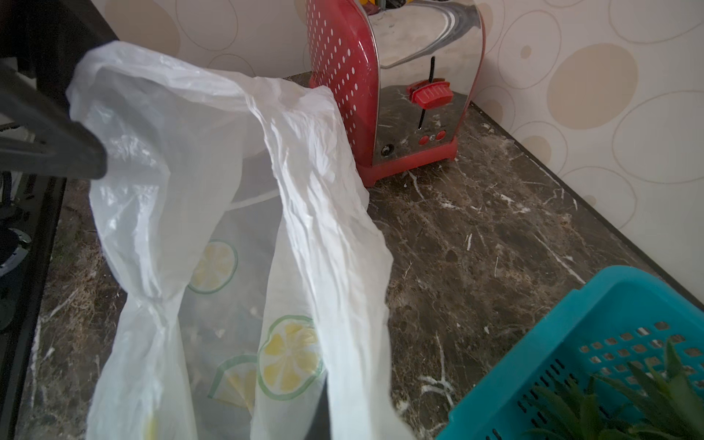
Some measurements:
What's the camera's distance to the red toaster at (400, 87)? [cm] 27.3 centimetres, roughly.
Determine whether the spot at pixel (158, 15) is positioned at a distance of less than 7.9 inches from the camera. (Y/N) N
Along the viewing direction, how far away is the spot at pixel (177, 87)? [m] Roughly 0.114 metres from the viewpoint.
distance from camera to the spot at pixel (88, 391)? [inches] Maybe 9.7 inches.
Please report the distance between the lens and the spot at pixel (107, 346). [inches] The depth is 10.6 inches.
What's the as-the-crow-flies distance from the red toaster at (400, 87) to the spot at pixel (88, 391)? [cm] About 43.8 centimetres.
